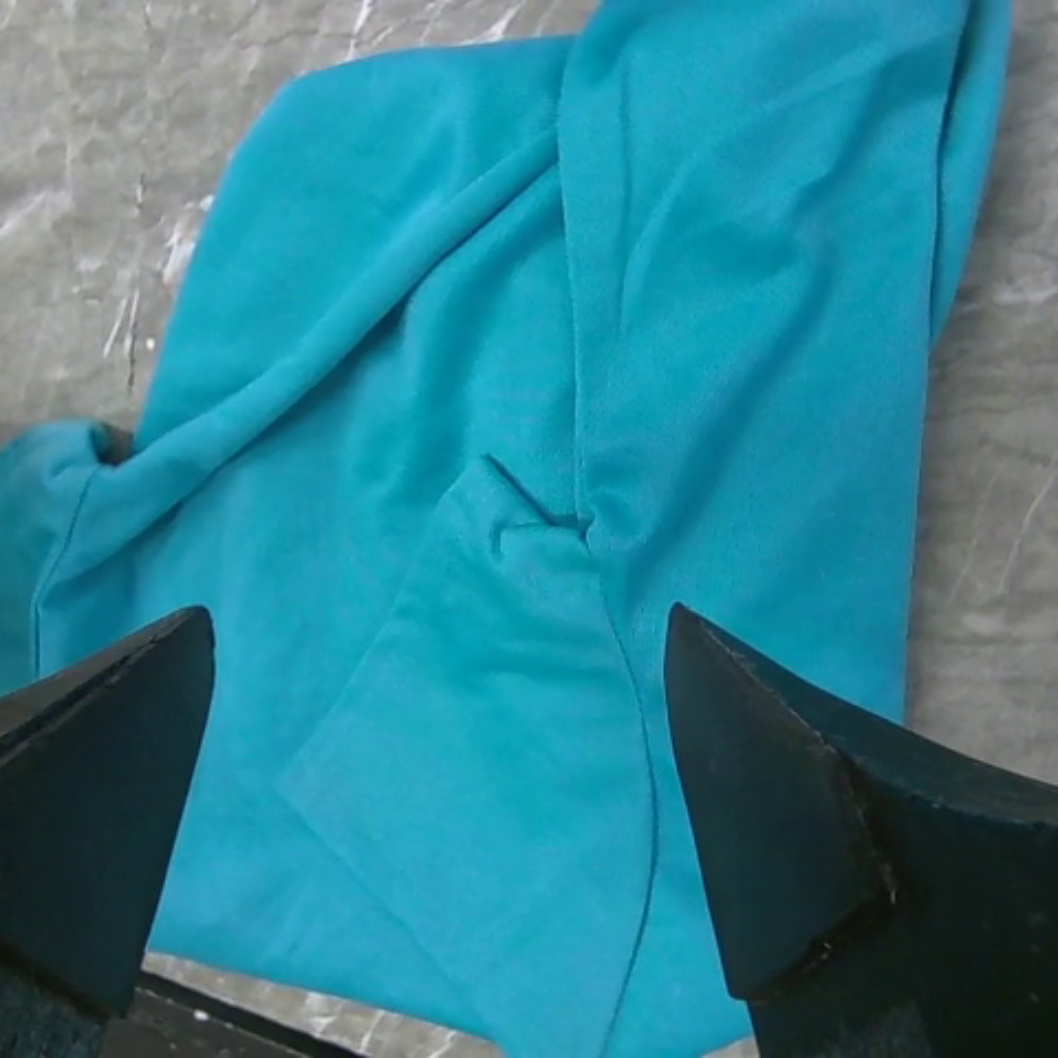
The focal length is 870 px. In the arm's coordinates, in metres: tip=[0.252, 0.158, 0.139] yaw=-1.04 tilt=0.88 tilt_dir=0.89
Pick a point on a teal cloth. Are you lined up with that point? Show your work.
Teal cloth: at (552, 329)
Where the gripper would land, going straight down: (593, 567)
Offset right in the image ≈ -0.015 m
Offset up in the image ≈ 0.068 m
Image right, in the arm's axes = (cos(yaw), sin(yaw)) = (cos(-1.04), sin(-1.04)) = (0.506, -0.862)
Image up, in the arm's axes = (-sin(yaw), cos(yaw)) = (0.862, 0.506)
Move = offset right · image right + offset up · image up = -0.015 · (0.506, -0.862) + 0.068 · (0.862, 0.506) = (0.051, 0.047) m
New position = tip + move = (0.252, 0.158) + (0.051, 0.047) = (0.303, 0.205) m
Distance to move = √(0.051² + 0.047²) = 0.069 m
Lined up (within 0.02 m)? 0.069 ≥ 0.02, so no
